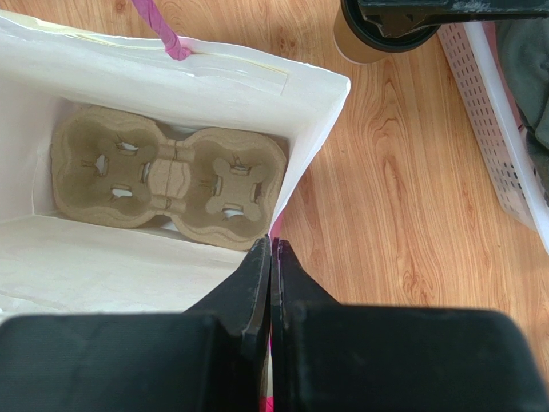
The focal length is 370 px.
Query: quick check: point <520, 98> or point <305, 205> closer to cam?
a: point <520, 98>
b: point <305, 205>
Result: a
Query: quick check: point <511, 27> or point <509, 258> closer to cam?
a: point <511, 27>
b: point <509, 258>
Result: a
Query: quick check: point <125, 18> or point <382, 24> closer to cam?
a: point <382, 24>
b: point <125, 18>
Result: a
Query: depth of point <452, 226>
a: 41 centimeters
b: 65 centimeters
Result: a
